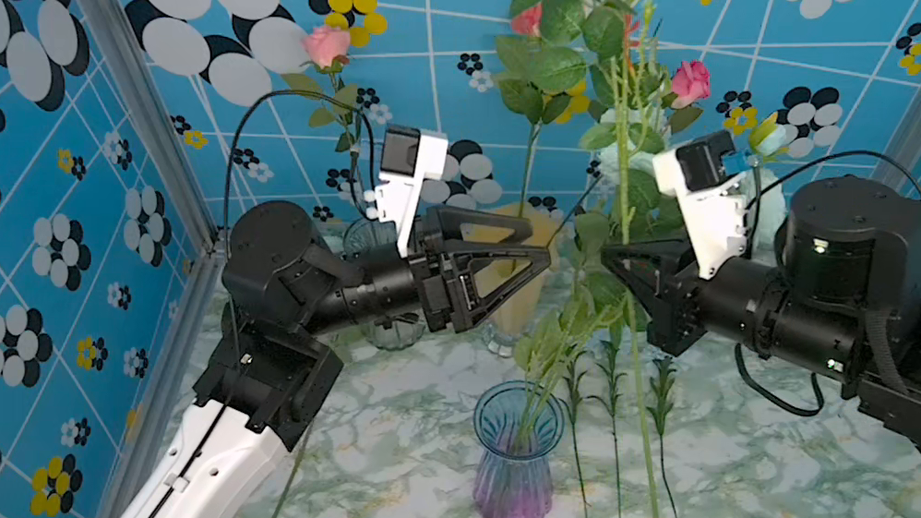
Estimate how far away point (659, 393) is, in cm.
100.3
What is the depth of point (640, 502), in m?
0.915
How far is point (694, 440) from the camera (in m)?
0.971
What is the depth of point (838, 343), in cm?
41.2
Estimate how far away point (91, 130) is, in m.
0.933
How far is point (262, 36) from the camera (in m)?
0.972
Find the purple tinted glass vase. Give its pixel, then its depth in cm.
(520, 424), 78.0 cm
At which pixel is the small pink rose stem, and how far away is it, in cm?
(691, 81), 78.8 cm
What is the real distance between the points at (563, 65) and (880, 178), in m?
0.900
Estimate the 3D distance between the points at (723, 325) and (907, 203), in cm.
13.6
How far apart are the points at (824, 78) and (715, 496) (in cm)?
64.4
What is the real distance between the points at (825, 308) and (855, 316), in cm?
1.7
